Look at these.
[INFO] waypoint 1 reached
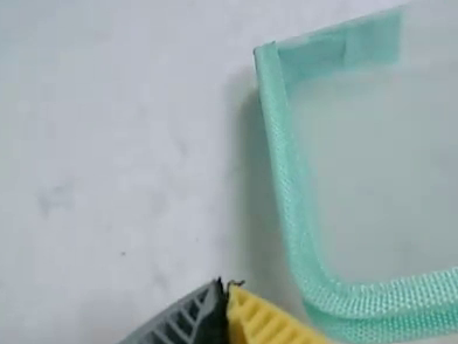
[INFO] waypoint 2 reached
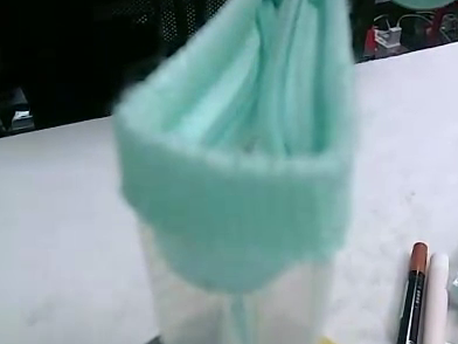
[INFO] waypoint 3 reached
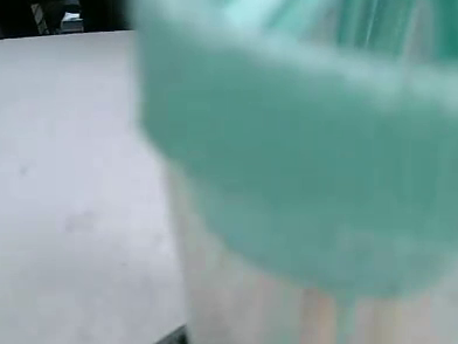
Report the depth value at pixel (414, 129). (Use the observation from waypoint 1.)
around 22.0 cm
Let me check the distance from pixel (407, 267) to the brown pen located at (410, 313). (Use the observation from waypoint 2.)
around 3.8 cm
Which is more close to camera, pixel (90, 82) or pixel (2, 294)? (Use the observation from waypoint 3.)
pixel (2, 294)
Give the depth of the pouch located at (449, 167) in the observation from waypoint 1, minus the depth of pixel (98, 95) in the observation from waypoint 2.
-44.1 cm
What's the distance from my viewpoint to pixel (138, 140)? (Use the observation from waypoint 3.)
around 36.8 cm
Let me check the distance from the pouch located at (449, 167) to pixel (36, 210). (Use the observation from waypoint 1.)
around 17.8 cm
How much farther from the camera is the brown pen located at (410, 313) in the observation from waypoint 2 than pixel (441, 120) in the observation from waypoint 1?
6.1 cm
